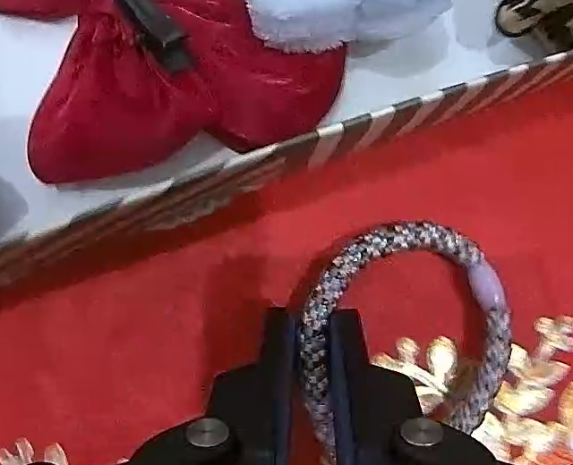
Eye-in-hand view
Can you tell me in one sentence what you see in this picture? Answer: My black gripper fingers are at a speckled braided loop over a red surface with gold patterns, and a striped-rim white container holding a plush velvety item is behind it.
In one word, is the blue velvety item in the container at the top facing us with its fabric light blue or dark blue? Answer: Red
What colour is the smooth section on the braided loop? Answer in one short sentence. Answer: The smooth section is light purple.
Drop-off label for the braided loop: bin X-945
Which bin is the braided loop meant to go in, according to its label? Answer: Bin X-945
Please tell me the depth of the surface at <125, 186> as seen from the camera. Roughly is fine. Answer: 13 cm.
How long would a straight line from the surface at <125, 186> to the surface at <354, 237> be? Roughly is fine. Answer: 6 cm.
